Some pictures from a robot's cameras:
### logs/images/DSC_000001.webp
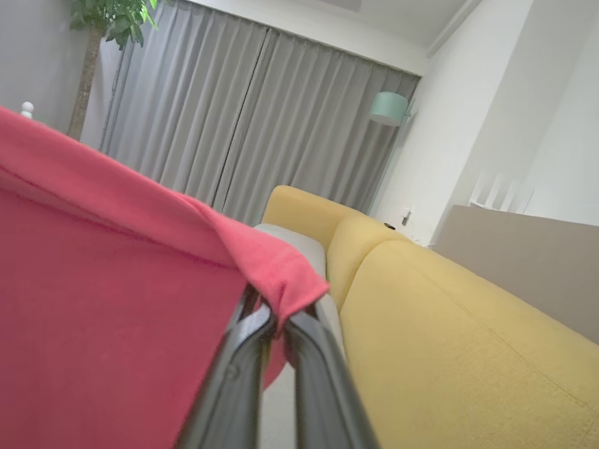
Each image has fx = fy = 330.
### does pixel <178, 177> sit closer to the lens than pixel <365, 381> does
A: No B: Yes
A: No

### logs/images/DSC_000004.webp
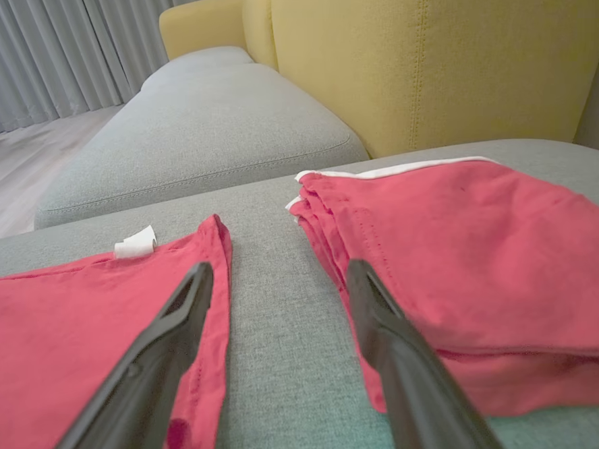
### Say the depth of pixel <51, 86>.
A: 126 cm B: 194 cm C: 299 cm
C: 299 cm

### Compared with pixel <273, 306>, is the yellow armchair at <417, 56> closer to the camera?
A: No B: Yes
A: No

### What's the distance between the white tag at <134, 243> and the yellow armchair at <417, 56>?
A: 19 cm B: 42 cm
B: 42 cm

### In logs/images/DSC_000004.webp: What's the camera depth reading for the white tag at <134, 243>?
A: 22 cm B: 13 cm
A: 22 cm

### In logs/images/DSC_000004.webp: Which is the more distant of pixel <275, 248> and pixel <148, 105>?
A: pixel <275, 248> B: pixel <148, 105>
B: pixel <148, 105>

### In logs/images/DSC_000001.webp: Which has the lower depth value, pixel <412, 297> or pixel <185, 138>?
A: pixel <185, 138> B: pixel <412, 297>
B: pixel <412, 297>

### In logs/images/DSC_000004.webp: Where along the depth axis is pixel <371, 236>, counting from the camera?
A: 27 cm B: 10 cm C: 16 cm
C: 16 cm

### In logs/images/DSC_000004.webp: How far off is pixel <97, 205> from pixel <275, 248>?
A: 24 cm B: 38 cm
B: 38 cm

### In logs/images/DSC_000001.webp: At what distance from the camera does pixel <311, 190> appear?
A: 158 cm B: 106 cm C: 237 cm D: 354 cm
D: 354 cm

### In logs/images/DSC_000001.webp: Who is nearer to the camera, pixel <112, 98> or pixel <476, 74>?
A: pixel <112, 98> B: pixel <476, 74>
B: pixel <476, 74>

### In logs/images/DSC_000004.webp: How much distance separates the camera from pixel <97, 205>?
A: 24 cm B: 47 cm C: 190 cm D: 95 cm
B: 47 cm

